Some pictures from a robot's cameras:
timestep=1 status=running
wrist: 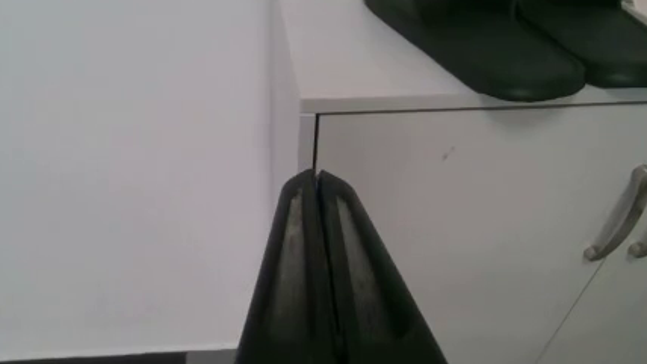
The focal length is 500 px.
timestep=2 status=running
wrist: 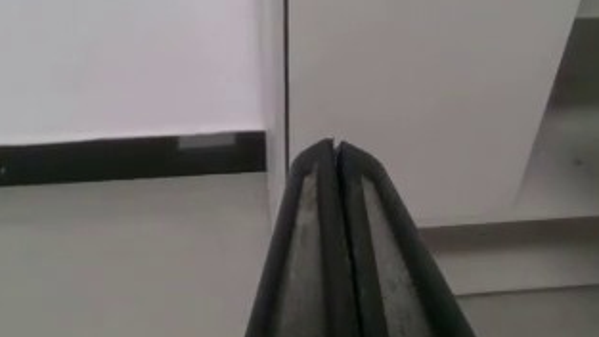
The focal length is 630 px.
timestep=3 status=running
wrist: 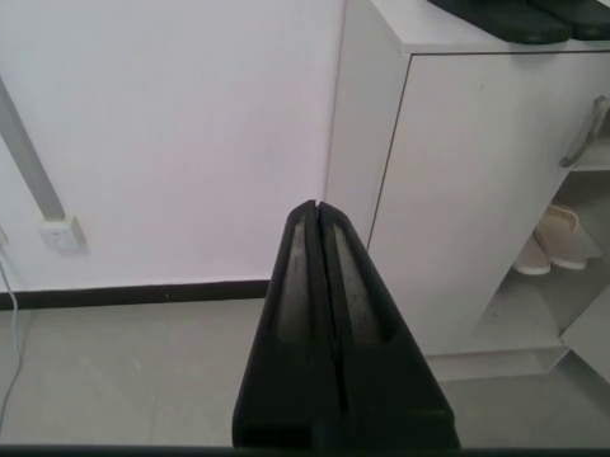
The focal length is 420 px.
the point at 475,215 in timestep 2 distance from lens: 57.4 centimetres.
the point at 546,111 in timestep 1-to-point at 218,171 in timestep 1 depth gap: 28.2 centimetres.
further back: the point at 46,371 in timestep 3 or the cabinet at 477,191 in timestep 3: The point at 46,371 in timestep 3.
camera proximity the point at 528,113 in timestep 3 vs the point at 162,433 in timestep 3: The point at 528,113 in timestep 3.
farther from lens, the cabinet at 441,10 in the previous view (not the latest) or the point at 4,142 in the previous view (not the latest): The point at 4,142 in the previous view (not the latest).
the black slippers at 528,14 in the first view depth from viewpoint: 29.8 centimetres.
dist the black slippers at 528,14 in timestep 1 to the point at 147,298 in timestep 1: 56.7 centimetres.
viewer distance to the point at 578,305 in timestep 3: 72.0 centimetres.
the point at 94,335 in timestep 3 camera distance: 81.3 centimetres.
